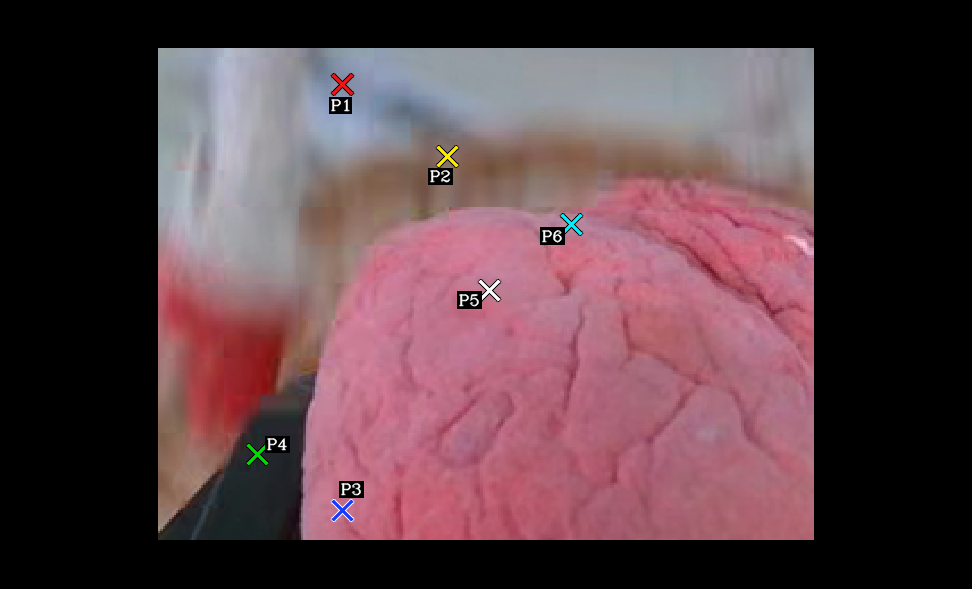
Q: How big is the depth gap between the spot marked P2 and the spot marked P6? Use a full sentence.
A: Measured from the camera, the spot marked P2 sits behind the spot marked P6 by 235 millimetres.
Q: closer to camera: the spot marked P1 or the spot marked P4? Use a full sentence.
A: Of the spot marked P1 and the spot marked P4, the lower depth value goes to the spot marked P4.
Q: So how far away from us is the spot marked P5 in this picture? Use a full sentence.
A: The spot marked P5 has a depth from the camera of 67 millimetres.
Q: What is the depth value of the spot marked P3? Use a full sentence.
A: Judging by eye, the spot marked P3 is 60 millimetres from the camera.
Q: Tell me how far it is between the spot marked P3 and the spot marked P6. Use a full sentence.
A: The spot marked P3 and the spot marked P6 sit about 29 millimetres from each other.
